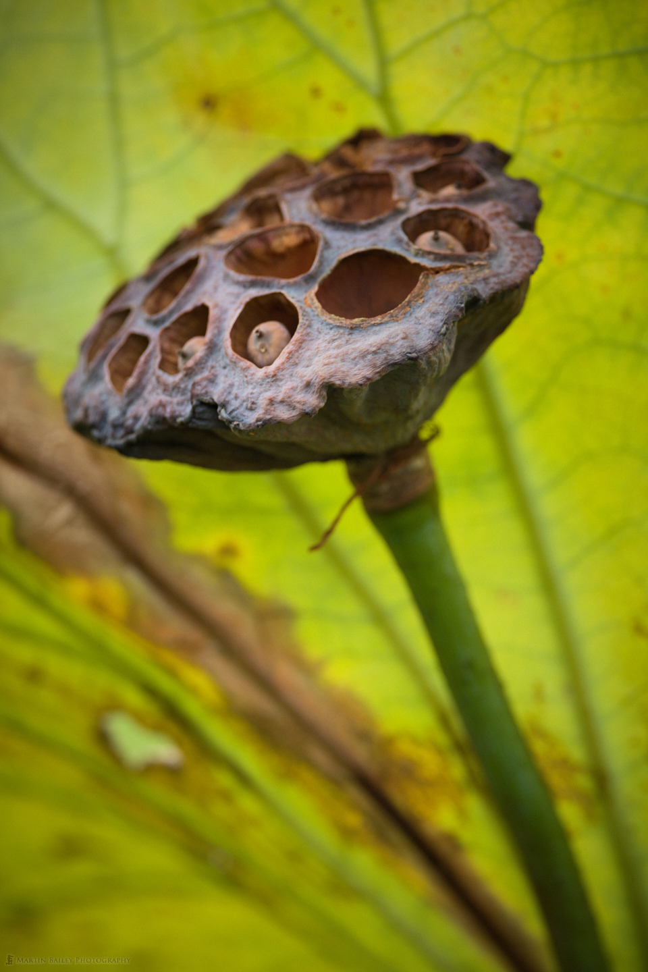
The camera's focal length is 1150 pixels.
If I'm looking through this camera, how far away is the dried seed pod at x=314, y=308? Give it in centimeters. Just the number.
18.9
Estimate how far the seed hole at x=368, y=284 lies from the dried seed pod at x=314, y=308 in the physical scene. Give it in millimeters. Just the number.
15
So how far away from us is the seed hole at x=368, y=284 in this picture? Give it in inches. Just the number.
7.8
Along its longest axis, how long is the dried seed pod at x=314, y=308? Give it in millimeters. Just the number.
90
